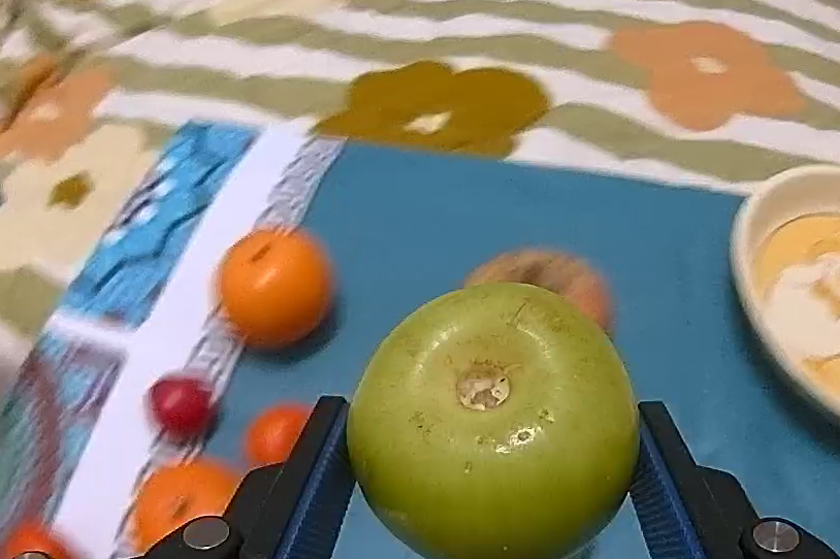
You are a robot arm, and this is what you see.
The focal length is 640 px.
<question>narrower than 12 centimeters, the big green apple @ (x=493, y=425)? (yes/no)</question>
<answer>yes</answer>
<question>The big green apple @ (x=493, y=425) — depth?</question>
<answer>9.7 centimeters</answer>
